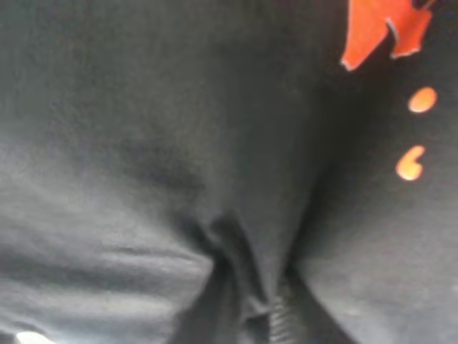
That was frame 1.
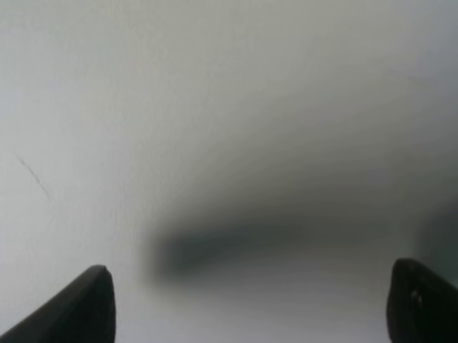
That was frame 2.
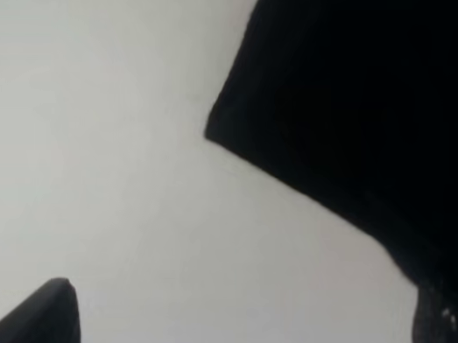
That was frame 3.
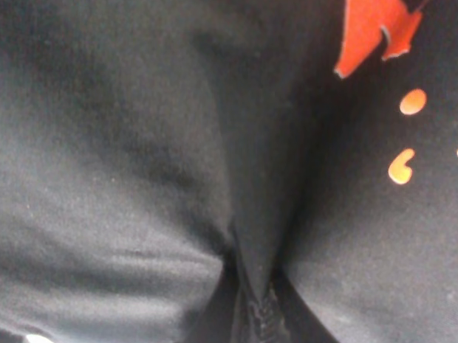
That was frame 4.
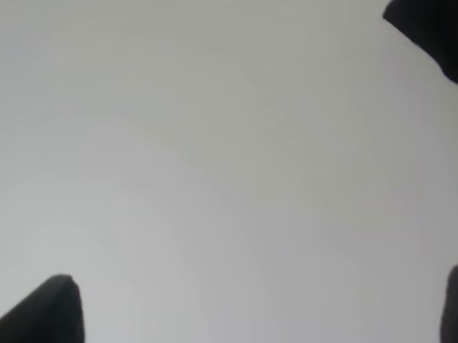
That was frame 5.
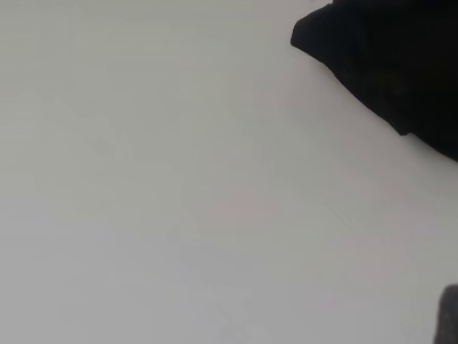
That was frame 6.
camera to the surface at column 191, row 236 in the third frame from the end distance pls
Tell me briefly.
Its depth is about 120 millimetres.
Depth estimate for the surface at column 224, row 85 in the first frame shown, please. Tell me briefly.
It's 93 millimetres away.
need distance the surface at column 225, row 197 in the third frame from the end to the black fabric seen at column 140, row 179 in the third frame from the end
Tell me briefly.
About 21 millimetres.
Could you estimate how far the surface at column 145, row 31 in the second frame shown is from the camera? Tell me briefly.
I'd say 126 millimetres.
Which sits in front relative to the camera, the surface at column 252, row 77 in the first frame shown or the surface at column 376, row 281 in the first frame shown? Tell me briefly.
It's the surface at column 252, row 77 in the first frame shown.
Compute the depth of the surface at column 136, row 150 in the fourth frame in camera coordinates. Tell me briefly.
I'd say 104 millimetres.
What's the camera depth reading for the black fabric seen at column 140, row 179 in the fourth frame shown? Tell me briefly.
Approximately 109 millimetres.
